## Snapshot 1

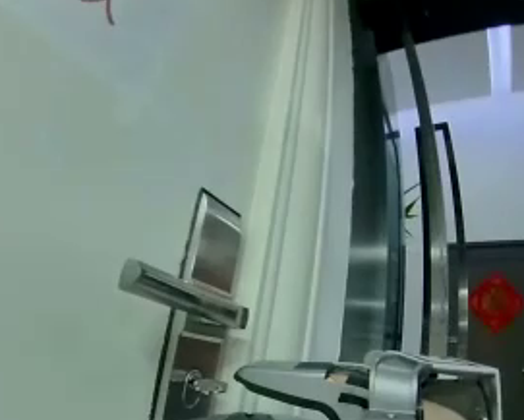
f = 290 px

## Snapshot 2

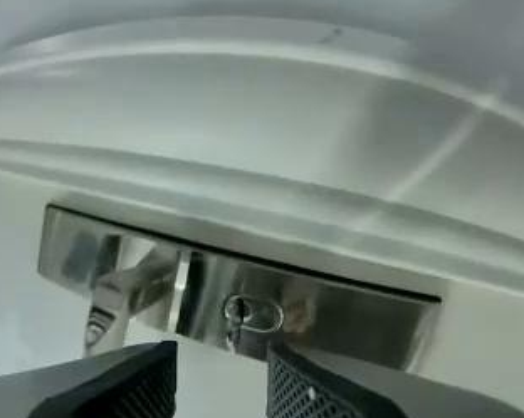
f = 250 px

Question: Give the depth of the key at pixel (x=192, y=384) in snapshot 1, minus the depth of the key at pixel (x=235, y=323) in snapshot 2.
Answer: 3.5 in.

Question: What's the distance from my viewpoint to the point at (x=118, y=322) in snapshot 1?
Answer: Around 8.6 in.

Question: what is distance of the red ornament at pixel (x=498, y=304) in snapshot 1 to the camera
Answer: Around 100.1 in.

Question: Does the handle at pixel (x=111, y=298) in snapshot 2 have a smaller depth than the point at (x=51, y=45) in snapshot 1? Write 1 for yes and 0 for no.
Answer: 1

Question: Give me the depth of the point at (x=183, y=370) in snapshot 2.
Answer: Around 6.6 in.

